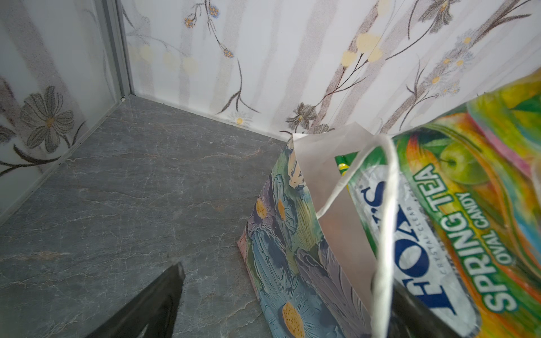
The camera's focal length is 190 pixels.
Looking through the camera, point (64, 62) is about 34.6 cm away.
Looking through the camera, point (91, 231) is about 29.2 cm away.
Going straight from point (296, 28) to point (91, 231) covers 55.2 cm.
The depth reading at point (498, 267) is 9.9 cm.
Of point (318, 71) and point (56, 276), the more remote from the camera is point (318, 71).
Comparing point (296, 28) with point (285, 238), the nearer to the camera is point (285, 238).
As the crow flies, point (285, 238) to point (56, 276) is 30.9 cm.
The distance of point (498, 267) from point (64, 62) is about 60.8 cm.
